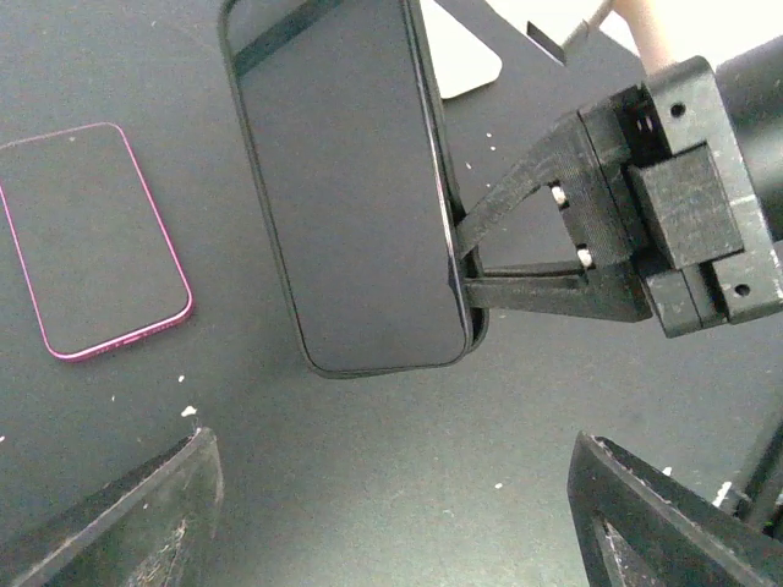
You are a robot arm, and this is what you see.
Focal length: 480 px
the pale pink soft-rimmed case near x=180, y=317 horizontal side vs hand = left
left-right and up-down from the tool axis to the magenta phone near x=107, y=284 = 154mm to the left; 32mm down
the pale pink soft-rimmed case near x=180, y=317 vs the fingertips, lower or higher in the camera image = higher
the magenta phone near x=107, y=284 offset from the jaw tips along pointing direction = 156mm
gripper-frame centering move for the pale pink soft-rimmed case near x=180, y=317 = 114mm to the left; 47mm down
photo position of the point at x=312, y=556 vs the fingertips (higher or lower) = lower
